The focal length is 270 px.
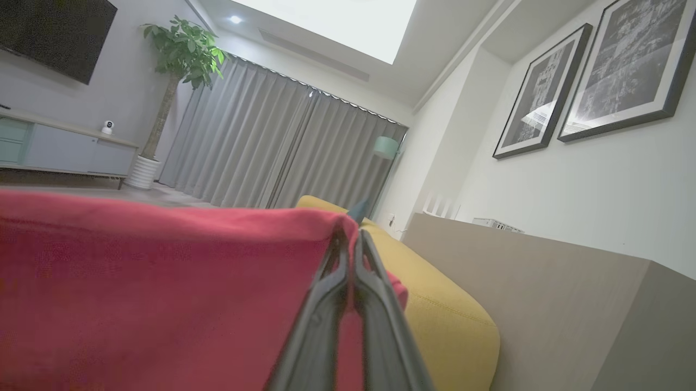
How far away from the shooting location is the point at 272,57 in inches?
145.07

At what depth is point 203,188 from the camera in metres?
3.786

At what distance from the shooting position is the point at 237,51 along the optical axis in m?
3.664

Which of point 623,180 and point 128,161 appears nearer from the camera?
point 623,180

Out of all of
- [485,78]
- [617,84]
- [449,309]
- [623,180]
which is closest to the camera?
[449,309]

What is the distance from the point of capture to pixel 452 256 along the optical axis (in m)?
1.109

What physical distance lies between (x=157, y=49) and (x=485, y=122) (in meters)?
3.356

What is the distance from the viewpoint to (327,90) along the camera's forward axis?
147.18 inches

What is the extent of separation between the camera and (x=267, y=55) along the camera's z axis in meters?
3.681

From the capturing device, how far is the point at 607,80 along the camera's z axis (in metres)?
0.945

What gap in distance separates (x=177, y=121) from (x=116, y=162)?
135.1 centimetres

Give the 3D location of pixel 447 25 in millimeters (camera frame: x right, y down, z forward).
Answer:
(798, -1554, 2128)

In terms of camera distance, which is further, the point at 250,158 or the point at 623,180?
the point at 250,158

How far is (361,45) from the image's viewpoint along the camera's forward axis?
2.871m

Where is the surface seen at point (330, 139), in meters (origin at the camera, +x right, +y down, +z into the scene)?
(-0.250, -1.107, 3.809)

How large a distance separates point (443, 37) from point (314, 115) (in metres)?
1.993

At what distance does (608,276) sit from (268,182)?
147.04 inches

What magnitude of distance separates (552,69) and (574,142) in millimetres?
545

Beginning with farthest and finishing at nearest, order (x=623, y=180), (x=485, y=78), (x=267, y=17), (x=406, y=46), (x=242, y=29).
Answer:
(x=242, y=29), (x=267, y=17), (x=406, y=46), (x=485, y=78), (x=623, y=180)

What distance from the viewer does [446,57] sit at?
2507 mm

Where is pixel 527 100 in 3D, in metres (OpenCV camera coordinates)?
(0.987, -0.642, 1.451)

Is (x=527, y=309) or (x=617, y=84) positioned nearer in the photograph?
(x=527, y=309)

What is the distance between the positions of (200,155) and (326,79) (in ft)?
6.787
